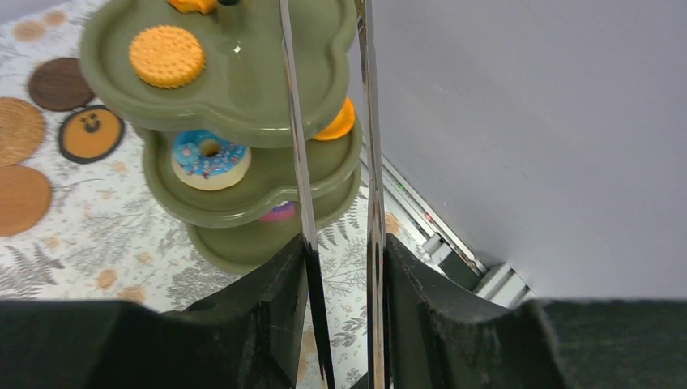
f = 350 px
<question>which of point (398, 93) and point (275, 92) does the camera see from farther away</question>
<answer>Point (398, 93)</answer>
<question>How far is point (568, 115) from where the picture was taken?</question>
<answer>30.9 cm</answer>
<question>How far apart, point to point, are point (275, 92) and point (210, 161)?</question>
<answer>10.2 cm</answer>
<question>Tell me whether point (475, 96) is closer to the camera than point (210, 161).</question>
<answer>No</answer>
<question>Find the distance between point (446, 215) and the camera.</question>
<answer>54.1 cm</answer>
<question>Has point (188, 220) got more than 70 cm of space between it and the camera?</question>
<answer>No</answer>
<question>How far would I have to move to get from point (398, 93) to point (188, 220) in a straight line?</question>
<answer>30.2 cm</answer>
